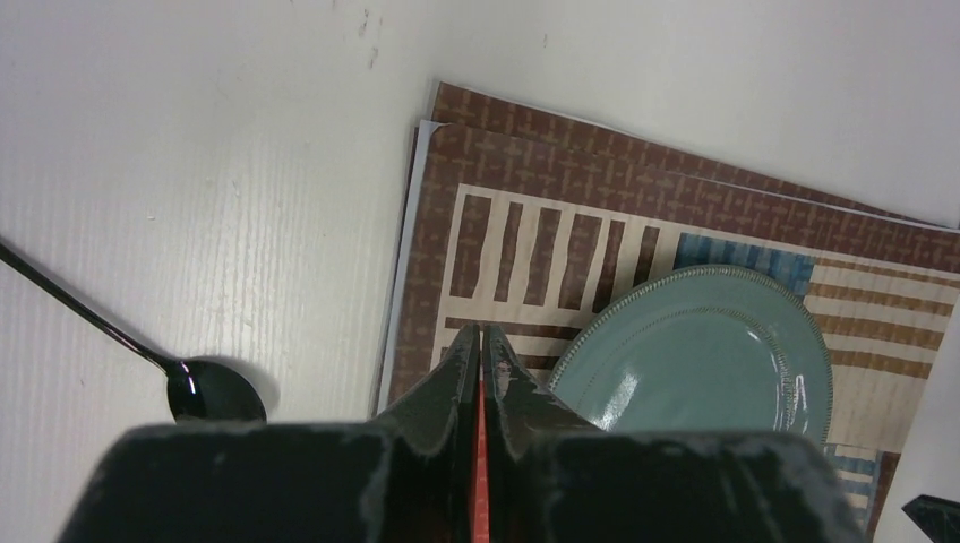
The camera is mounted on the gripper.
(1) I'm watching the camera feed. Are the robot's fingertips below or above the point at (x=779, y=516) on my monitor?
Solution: above
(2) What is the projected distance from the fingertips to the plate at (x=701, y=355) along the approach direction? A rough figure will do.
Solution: 7 cm
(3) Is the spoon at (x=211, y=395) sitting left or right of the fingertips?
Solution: left
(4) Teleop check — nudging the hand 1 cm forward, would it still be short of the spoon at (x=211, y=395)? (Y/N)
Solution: Y
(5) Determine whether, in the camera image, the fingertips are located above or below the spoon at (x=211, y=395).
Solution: above
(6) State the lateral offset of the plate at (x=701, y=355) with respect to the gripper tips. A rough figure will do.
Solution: right by 14 cm
